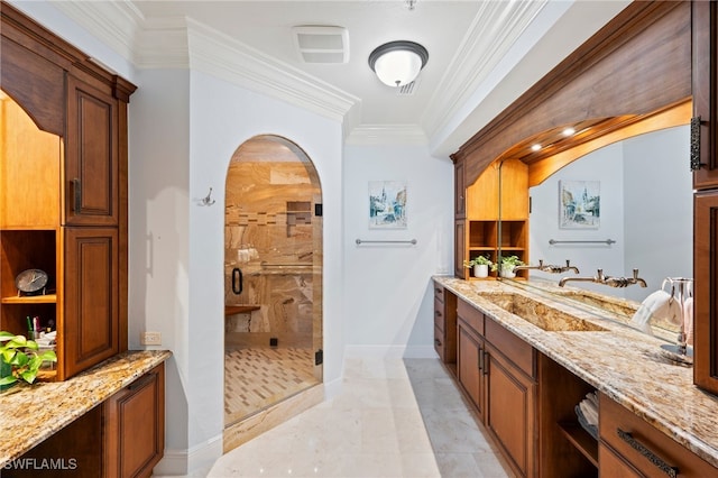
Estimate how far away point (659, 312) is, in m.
1.445
